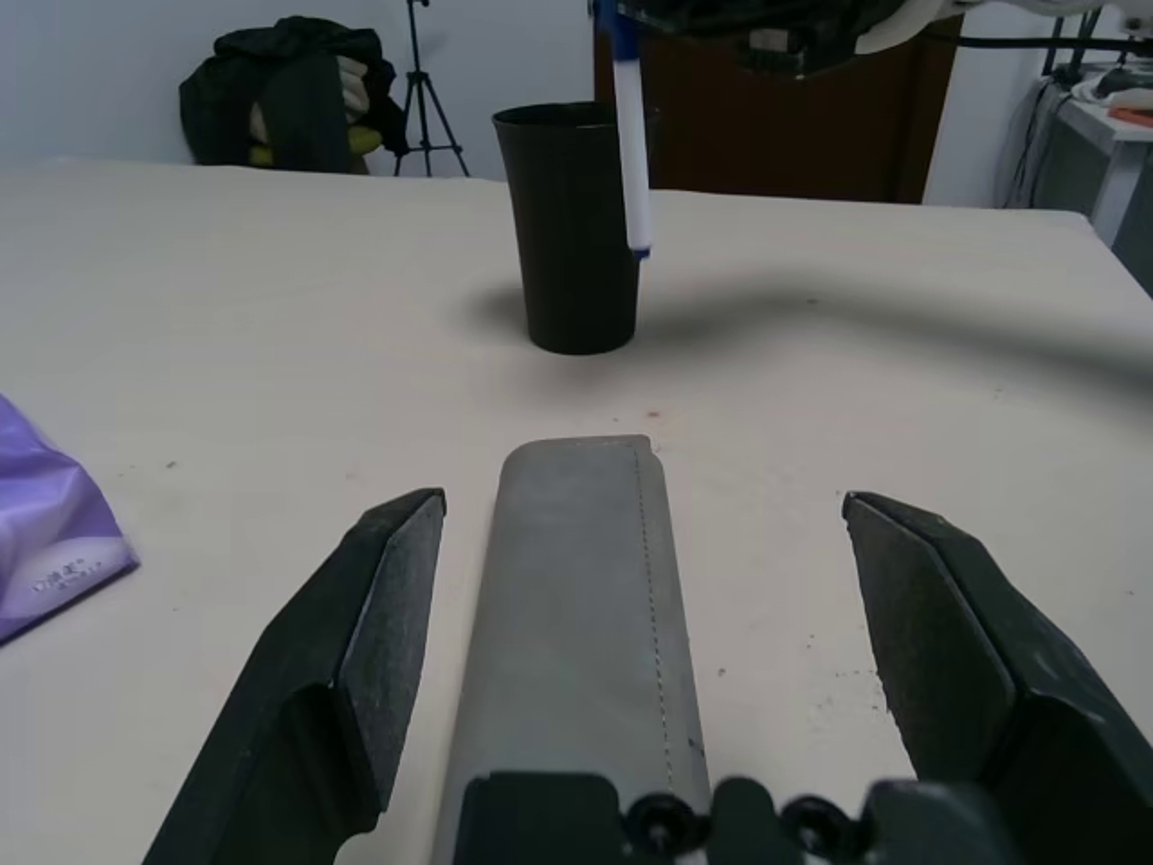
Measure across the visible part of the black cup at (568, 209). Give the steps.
True size ~ 13.1 cm
Opposite edges: (552, 106), (592, 351)
Size in the image = sqrt((592 - 552)**2 + (351 - 106)**2) = 248 px
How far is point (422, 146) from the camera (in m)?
2.211
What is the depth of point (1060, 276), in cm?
45.0
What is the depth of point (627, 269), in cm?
36.2
